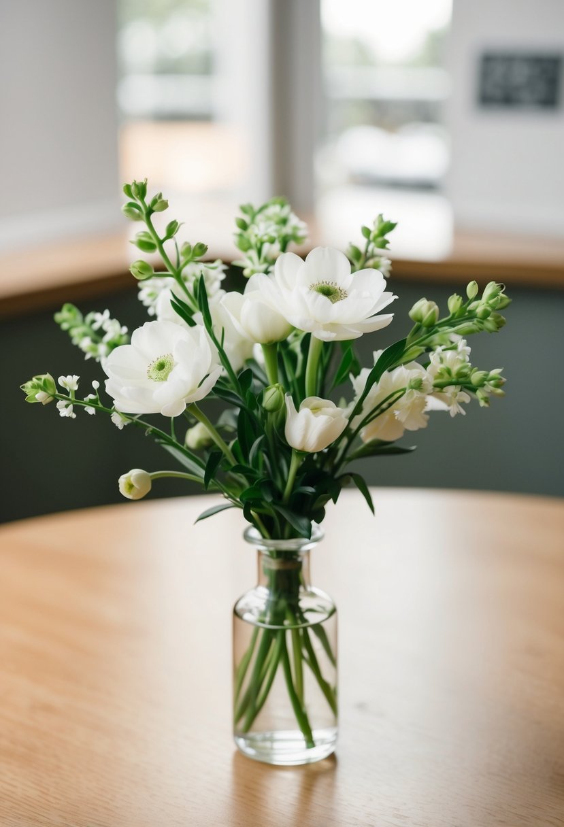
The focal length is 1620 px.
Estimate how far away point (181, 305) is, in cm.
87.9
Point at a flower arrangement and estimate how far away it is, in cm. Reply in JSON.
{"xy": [273, 391], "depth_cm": 84.5}
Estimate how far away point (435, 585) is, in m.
1.196
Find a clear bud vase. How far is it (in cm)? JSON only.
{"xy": [284, 657], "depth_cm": 92.4}
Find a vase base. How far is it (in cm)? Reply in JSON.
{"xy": [287, 746], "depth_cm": 94.4}
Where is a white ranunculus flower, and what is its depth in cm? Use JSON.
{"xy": [327, 295], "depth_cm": 84.1}
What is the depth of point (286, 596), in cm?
92.6
